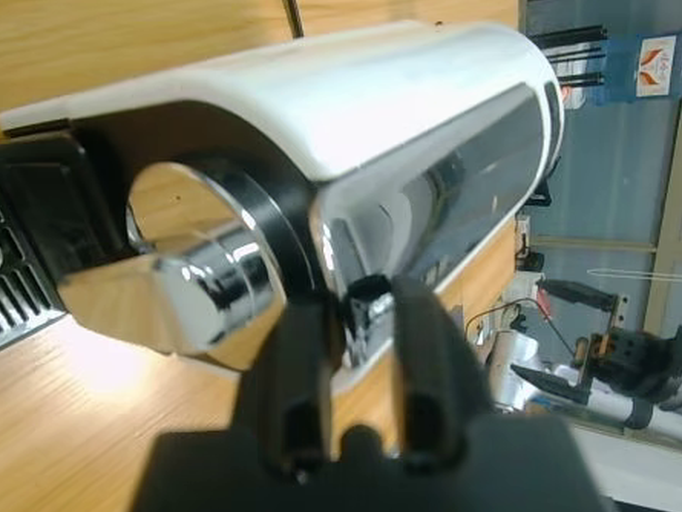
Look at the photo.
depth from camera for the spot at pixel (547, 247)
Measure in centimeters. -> 264.0
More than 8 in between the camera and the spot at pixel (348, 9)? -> yes
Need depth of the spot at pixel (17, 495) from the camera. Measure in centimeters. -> 23.7
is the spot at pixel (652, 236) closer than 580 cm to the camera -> yes
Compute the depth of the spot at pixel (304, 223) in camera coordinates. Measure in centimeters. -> 11.4
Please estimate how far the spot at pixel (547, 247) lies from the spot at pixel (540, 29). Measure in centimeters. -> 109.1
